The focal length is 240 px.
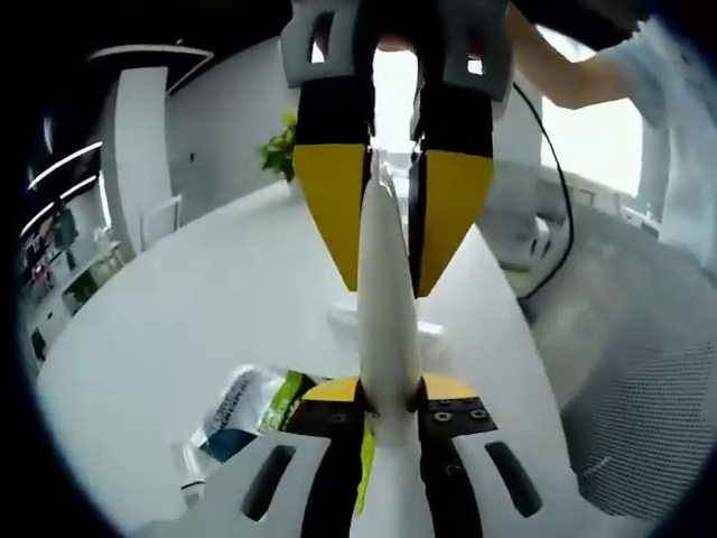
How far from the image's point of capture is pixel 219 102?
5.282 ft

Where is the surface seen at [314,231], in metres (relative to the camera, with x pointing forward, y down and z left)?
(0.547, -0.106, 0.160)

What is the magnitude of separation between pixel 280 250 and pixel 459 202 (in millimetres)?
463

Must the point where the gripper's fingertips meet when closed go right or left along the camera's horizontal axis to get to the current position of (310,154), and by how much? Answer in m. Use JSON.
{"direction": "left", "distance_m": 0.017}

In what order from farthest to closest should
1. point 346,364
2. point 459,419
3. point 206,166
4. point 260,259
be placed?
1. point 206,166
2. point 260,259
3. point 346,364
4. point 459,419

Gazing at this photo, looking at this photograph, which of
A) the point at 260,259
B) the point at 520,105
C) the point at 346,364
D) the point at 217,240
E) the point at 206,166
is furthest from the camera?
the point at 206,166

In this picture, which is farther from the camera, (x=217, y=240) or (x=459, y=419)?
(x=217, y=240)

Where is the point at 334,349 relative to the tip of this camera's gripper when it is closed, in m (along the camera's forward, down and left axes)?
(0.115, 0.027, 0.047)

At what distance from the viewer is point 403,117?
1812 millimetres

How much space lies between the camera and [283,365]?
0.713ft

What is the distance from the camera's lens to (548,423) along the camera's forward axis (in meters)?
0.140

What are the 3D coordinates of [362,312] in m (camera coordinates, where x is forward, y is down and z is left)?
(0.075, 0.012, 0.006)

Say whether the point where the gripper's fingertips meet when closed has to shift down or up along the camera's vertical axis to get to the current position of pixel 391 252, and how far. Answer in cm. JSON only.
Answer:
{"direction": "up", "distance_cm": 5.7}

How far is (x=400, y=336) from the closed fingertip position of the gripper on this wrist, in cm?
5.8

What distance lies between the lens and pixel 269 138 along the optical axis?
191.6cm

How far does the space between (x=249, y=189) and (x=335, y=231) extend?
2727 mm

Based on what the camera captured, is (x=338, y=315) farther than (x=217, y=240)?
No

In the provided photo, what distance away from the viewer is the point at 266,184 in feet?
7.139

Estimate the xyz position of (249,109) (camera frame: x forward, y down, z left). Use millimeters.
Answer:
(1721, -1722, 1365)

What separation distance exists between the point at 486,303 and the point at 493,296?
0.82 inches

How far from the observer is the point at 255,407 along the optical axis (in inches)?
6.63

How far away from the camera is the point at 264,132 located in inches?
74.04

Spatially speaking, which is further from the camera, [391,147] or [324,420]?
[391,147]

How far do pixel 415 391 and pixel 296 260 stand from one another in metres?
0.378

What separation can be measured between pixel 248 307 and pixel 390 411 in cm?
28.8

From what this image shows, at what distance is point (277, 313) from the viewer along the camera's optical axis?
11.42 inches
